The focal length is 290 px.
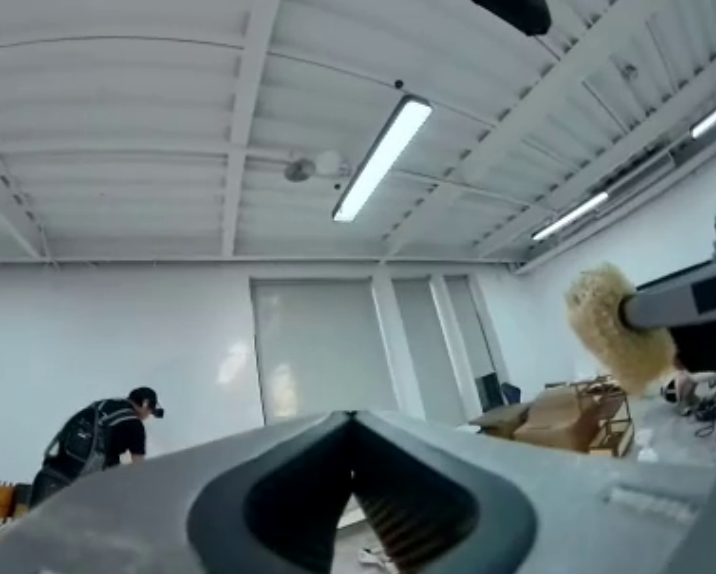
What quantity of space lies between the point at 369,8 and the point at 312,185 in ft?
4.321

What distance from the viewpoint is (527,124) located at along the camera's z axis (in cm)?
167.6

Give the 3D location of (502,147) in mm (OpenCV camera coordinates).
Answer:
(1089, -1023, 1882)

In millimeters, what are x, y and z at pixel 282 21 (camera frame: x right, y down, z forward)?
(-330, -1191, 962)

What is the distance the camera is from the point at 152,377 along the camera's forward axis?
2.033 metres

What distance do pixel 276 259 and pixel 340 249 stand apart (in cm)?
70.0

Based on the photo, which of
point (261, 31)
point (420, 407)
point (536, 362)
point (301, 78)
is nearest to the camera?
point (261, 31)

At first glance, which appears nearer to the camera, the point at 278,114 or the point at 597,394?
the point at 278,114

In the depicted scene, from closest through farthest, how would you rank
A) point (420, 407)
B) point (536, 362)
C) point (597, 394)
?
point (597, 394) < point (420, 407) < point (536, 362)

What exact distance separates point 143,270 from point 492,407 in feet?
14.283

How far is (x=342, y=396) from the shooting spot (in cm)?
281.7

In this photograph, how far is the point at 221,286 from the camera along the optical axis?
8.473ft

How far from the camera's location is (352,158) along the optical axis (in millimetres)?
1961

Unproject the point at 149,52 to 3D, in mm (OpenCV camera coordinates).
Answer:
(-961, -1078, 885)

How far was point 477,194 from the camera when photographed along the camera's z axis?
8.976 feet

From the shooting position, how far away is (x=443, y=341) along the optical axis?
142.68 inches

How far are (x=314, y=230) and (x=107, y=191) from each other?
1840 millimetres

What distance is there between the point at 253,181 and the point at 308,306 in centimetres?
148.3

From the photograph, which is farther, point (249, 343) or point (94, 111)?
point (249, 343)

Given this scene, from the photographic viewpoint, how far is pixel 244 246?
8.543ft

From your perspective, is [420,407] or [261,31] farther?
[420,407]

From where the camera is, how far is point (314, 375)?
109.15 inches

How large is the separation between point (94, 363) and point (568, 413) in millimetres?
4020
